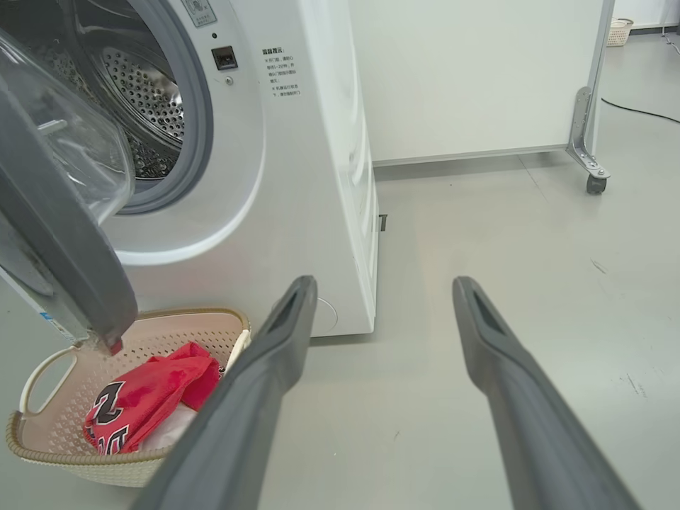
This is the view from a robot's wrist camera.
Query: Is pixel (x=220, y=58) in front of the white panel at pixel (x=469, y=78), as seen from the camera?
Result: Yes.
Query: Compared with the caster, is pixel (x=602, y=130) closer to the camera?
Result: No.
Query: closer to camera: pixel (x=179, y=369) or pixel (x=469, y=78)?
Result: Pixel (x=179, y=369).
